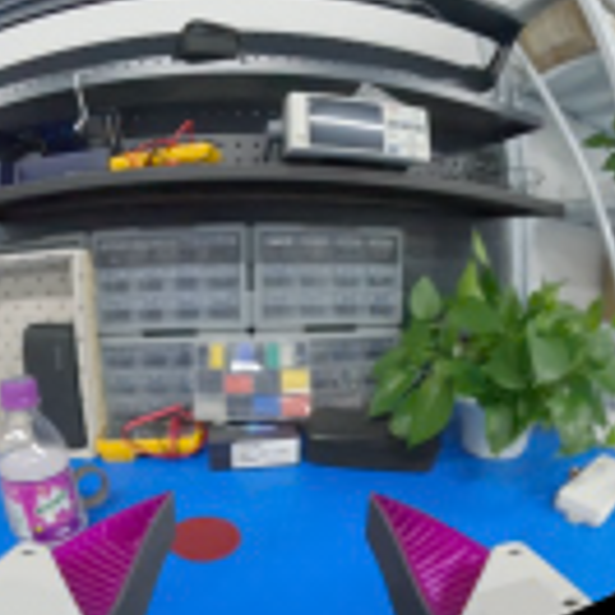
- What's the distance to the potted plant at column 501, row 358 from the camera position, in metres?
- 0.456 m
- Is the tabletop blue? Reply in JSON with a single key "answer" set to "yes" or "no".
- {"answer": "yes"}
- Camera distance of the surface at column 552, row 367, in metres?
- 0.383 m
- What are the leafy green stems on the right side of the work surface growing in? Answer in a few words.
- A white pot
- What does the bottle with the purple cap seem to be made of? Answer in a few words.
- Clear plastic
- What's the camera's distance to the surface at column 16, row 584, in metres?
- 0.062 m
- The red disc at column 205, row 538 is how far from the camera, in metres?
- 0.403 m
